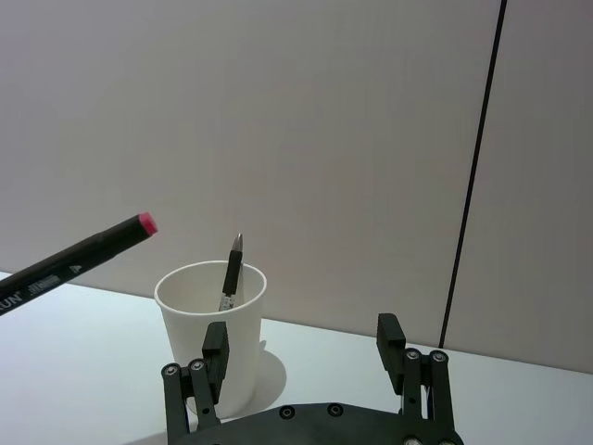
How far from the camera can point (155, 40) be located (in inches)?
14.63

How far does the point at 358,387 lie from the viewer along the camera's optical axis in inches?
13.58

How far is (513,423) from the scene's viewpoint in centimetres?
30.9

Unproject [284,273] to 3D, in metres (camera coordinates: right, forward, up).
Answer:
(-0.011, 0.423, -0.058)

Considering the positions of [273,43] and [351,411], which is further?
[273,43]

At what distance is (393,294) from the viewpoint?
0.395 m

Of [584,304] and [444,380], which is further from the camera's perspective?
[584,304]

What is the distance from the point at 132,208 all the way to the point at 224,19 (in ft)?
0.802

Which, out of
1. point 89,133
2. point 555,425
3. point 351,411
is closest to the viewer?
point 351,411

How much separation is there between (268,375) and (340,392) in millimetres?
72

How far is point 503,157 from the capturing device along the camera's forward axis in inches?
12.64

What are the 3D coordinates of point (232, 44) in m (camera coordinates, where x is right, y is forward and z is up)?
(-0.060, 0.354, 0.173)

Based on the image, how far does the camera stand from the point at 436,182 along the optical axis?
1.129ft

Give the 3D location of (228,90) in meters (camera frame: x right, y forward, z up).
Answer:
(-0.067, 0.370, 0.135)

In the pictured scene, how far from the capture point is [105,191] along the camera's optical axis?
1.483 ft

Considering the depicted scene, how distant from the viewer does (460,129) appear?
12.76 inches

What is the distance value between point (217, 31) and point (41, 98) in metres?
0.242

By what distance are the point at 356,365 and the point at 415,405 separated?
0.863 feet

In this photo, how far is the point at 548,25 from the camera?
0.924ft

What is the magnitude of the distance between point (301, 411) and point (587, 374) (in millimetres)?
396

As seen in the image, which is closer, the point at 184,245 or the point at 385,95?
the point at 385,95

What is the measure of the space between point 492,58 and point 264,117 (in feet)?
0.684

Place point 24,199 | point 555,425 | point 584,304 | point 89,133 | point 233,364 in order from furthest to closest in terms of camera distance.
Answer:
point 24,199 > point 89,133 > point 584,304 > point 555,425 > point 233,364
